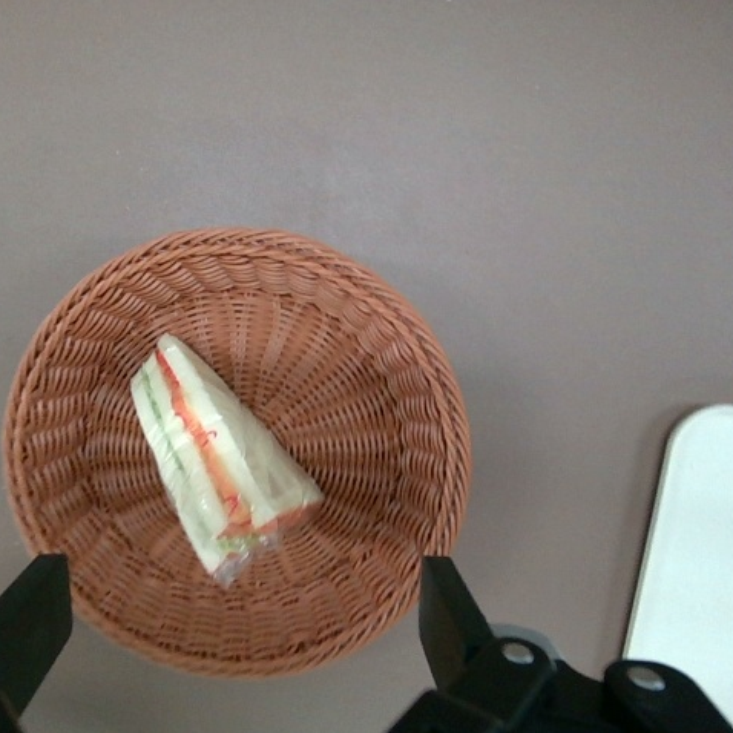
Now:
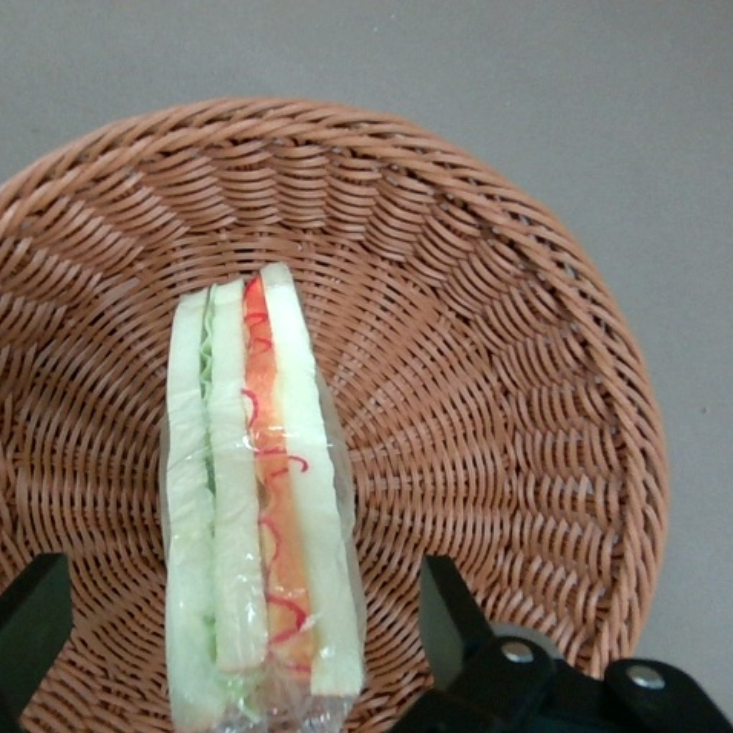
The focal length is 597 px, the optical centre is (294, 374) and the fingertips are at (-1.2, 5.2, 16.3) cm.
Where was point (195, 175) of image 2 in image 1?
[123, 301]
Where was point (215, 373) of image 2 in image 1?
[161, 411]
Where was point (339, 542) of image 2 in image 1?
[240, 459]
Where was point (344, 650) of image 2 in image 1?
[261, 503]
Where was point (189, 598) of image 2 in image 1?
[189, 520]
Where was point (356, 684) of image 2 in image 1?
[271, 513]
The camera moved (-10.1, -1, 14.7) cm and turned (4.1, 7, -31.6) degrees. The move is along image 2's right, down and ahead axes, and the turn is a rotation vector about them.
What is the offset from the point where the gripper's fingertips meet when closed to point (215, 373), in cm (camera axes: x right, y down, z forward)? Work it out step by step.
Match in image 1: (161, 411)
Lens distortion: small
Corrected for the turn = (161, 411) rotated by (-4.1, -7, 31.6) degrees = (74, 356)
Shift in x = 74 - 215 = -141 px
Pixels from centre = 74 - 294 = -220 px
Depth = (focal length * move right - pixels from centre * move ahead) / shift = (597 * (-10.1) - (-220) * 14.7) / (-141) = (-6029.7 - (-3234)) / (-141) = -2795.7 / (-141) = 19.8 cm
Right of the camera = (x - centre x) * depth / focal length = (215 - 294) * 19.8 / 597 = -2.6 cm
Down from the camera = (y - centre y) * depth / focal length = (373 - 374) * 19.8 / 597 = 0.0 cm
Offset = (right, down, depth) - fingertips = (-2.6, 0.0, 19.8) - (-1.2, 5.2, 16.3) = (-1.4, -5.2, 3.5) cm
If I closed now, would that point be between the fingertips? no
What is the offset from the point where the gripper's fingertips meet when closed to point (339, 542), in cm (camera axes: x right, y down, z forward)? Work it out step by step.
Match in image 1: (240, 459)
Lens distortion: small
Corrected for the turn = (240, 459) rotated by (-4.1, -7, 31.6) degrees = (118, 441)
Shift in x = 118 - 339 = -221 px
Pixels from centre = 118 - 294 = -176 px
Depth = (focal length * move right - pixels from centre * move ahead) / shift = (597 * (-10.1) - (-176) * 14.7) / (-221) = (-6029.7 - (-2587.2)) / (-221) = -3442.5 / (-221) = 15.6 cm
Right of the camera = (x - centre x) * depth / focal length = (339 - 294) * 15.6 / 597 = 1.2 cm
Down from the camera = (y - centre y) * depth / focal length = (542 - 374) * 15.6 / 597 = 4.4 cm
Offset = (right, down, depth) - fingertips = (1.2, 4.4, 15.6) - (-1.2, 5.2, 16.3) = (2.4, -0.8, -0.7) cm
If I closed now, would that point be between the fingertips? maybe
